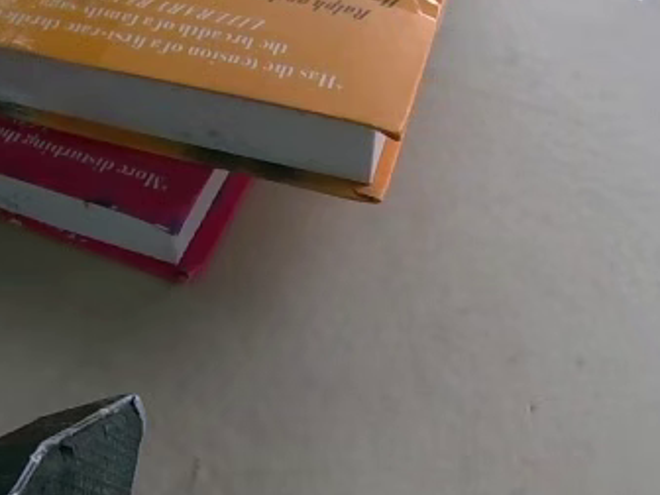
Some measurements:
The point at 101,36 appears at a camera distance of 6.7 inches.
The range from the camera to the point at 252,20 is 6.8 inches.
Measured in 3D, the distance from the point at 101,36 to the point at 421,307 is 3.9 inches.
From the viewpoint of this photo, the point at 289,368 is 7.4 inches away.
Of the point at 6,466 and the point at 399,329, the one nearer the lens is the point at 6,466.
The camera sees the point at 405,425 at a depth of 7.1 inches.
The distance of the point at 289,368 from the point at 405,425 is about 1.2 inches.
